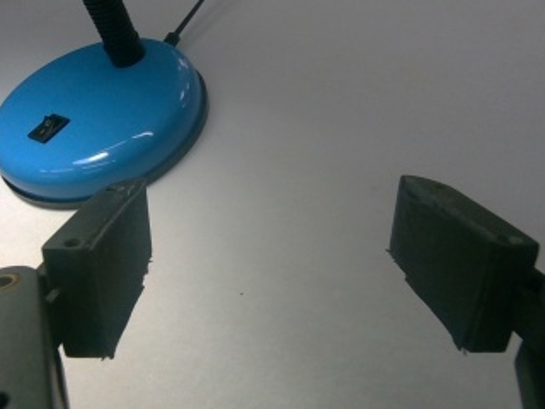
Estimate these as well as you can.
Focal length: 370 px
- Looking at this photo, what's the depth of the surface at [489, 317]? [millimeters] Digits only.
= 76
- Along the viewing direction, how far away is the surface at [356, 377]? [millimeters] Digits only.
= 140
- More than 80 millimetres between the camera and the surface at [510, 167]?
= yes
- Where along the depth axis is the surface at [428, 249], counting from the camera? [millimeters] Digits only.
= 89
- Which is nearer to the camera, would you say: the surface at [184, 319] or the surface at [252, 130]?
= surface at [184, 319]
- Let me know the depth of the surface at [198, 48]. [millimeters] Digits only.
= 283
- What's the 3D distance the surface at [198, 48] to the surface at [428, 249]? [millimeters] Digits only.
= 253
